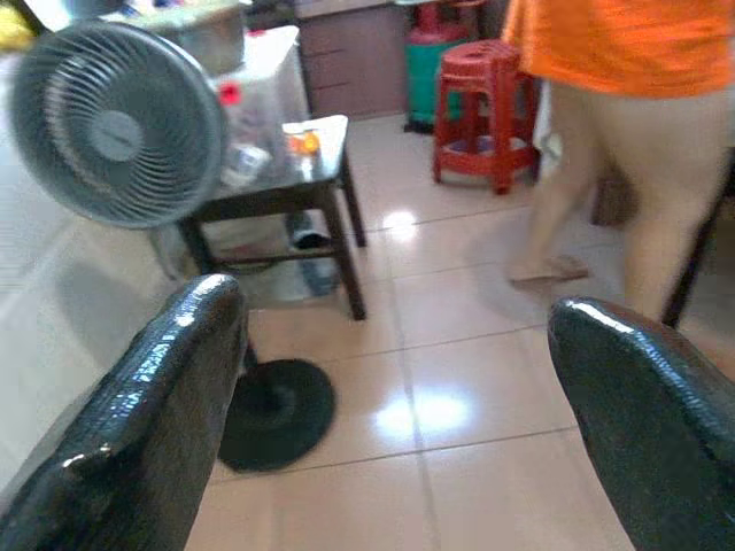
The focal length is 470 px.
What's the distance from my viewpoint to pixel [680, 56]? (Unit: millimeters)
About 629 mm.
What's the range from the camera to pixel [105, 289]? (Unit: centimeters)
It's 87.4 cm away.
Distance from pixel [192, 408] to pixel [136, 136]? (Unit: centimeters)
Estimated: 56.1 cm.
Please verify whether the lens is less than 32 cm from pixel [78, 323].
No.
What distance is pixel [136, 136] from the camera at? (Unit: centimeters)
Somewhere near 54.0 cm.
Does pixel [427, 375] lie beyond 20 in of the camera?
Yes.
